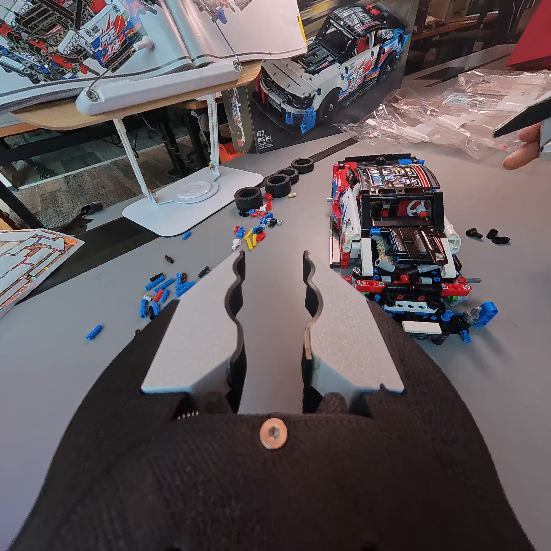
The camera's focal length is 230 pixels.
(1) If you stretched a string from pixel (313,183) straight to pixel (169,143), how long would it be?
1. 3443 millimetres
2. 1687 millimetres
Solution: 2
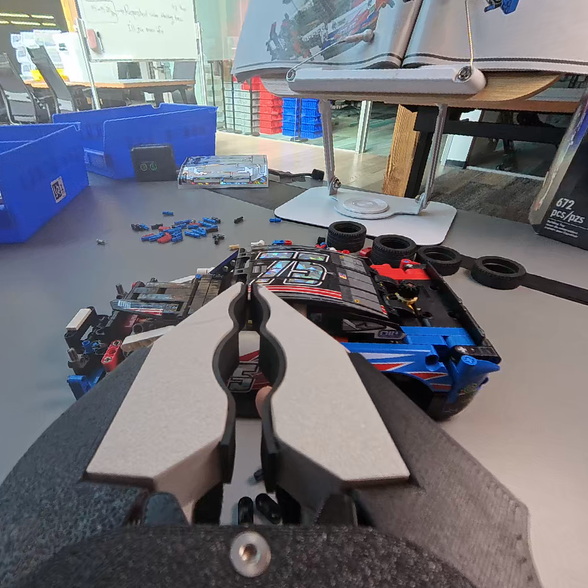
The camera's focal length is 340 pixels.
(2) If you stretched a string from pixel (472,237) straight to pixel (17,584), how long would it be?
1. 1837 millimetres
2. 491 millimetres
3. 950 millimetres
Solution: 2
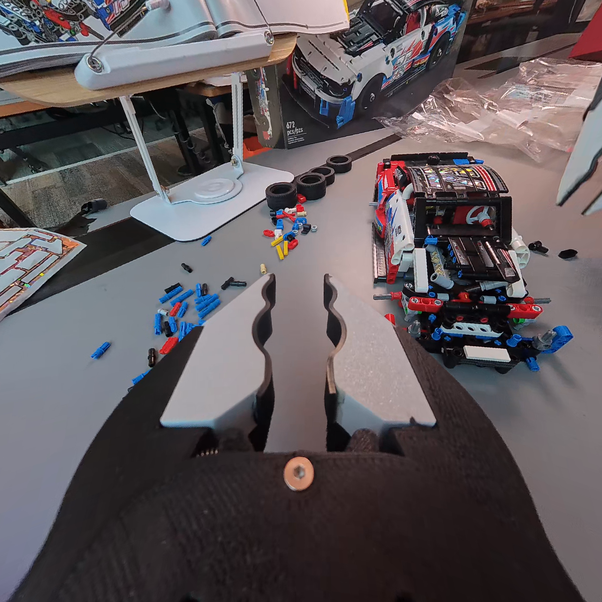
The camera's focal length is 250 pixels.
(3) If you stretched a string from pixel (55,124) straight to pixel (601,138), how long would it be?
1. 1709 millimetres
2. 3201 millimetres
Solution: 1
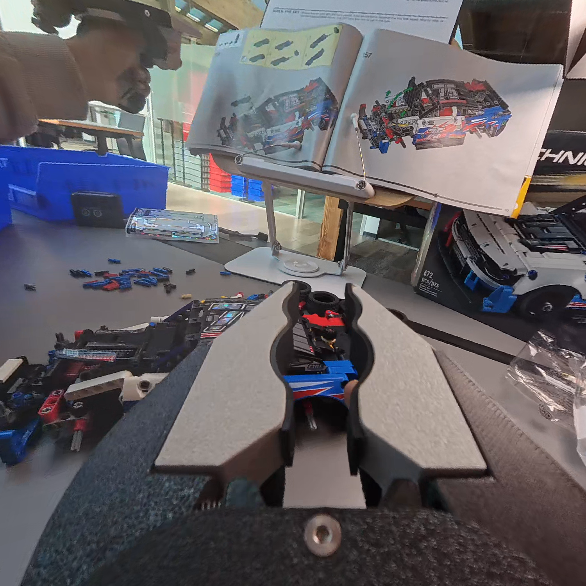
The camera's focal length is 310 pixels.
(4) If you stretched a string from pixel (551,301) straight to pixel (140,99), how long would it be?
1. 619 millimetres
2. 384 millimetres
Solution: 1
